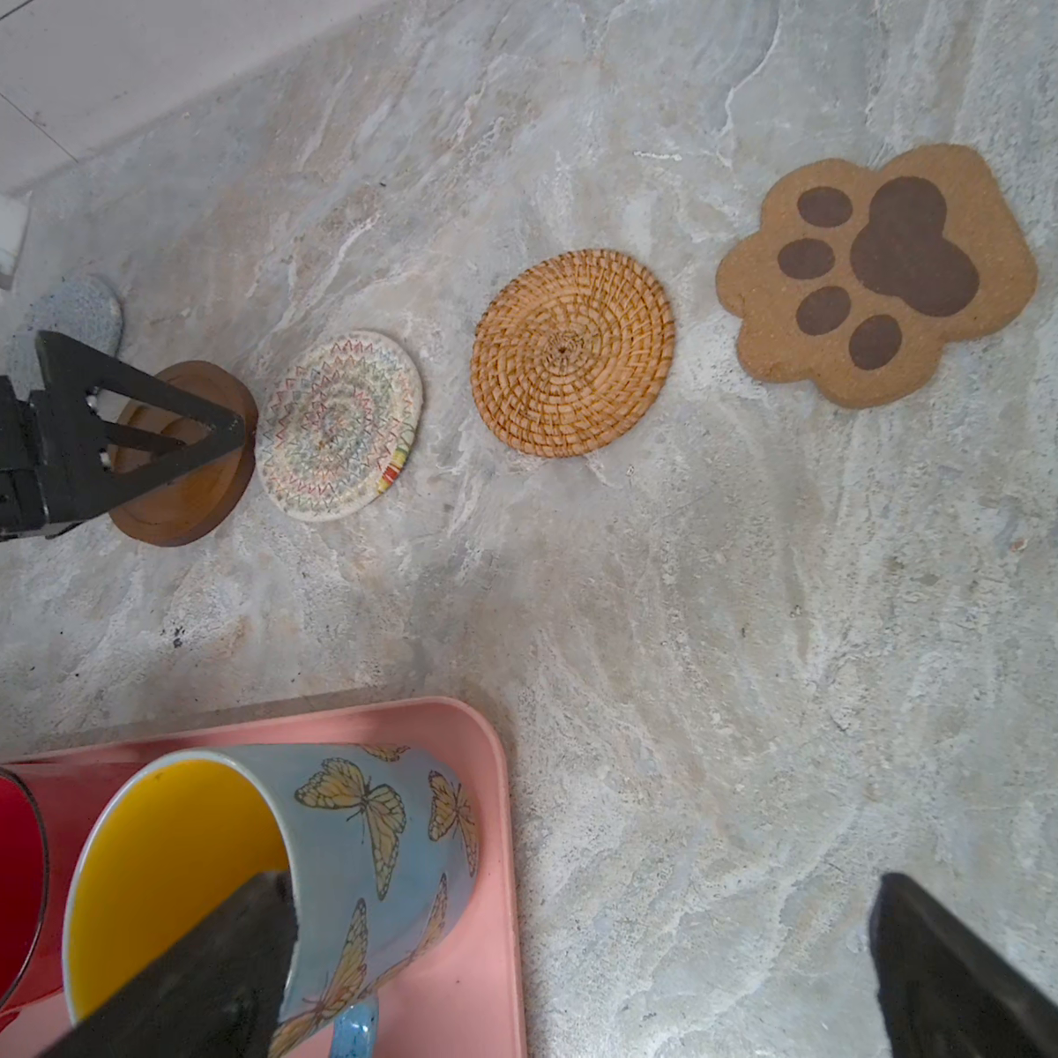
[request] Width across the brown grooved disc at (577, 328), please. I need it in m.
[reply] 0.108
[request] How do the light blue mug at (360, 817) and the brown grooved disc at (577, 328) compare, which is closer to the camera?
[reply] light blue mug
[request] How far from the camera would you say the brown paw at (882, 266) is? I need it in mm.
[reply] 262
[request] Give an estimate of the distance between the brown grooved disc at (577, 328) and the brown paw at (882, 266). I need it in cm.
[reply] 14.1
